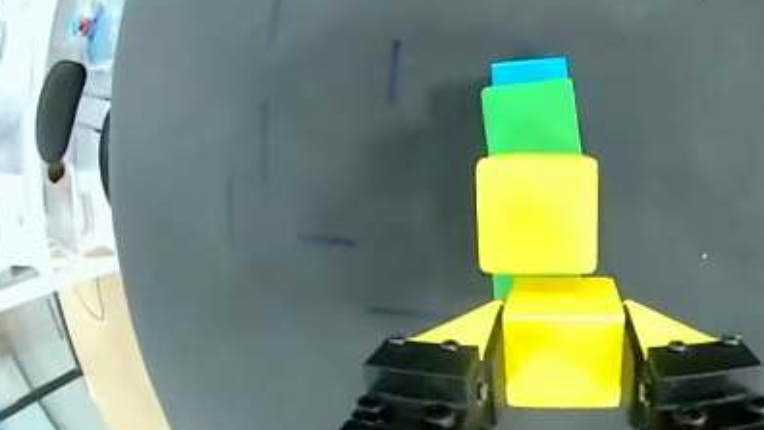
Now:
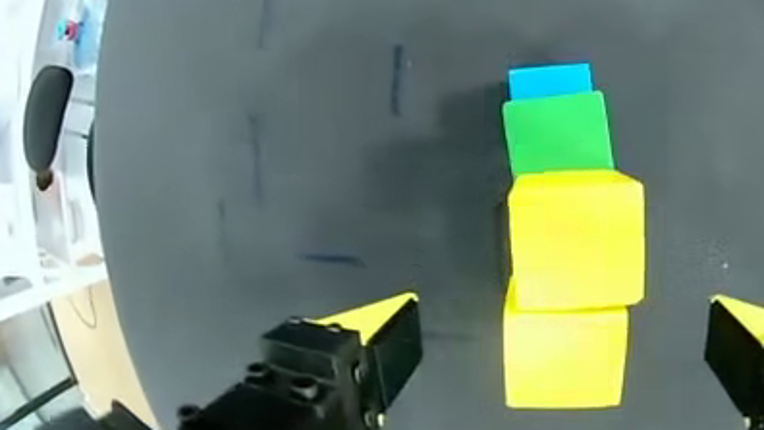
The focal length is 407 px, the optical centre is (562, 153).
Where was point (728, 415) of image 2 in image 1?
hidden
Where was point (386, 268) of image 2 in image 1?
[378, 249]
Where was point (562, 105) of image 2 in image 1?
[533, 91]
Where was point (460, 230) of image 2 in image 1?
[448, 214]
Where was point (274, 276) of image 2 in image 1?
[276, 256]
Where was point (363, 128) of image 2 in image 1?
[362, 117]
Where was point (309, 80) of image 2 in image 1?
[313, 72]
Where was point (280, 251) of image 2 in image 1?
[282, 232]
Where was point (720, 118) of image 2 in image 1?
[698, 112]
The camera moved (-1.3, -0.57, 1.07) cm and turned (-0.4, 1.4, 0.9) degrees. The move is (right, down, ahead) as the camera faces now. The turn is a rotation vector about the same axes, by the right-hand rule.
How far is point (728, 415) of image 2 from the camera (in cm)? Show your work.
In image 1: hidden, so can't triangulate
Depth by eye: about 19.2 cm
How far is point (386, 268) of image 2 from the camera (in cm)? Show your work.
In image 1: (378, 249)
Lens distortion: too large to triangulate
Depth by eye: about 17.6 cm
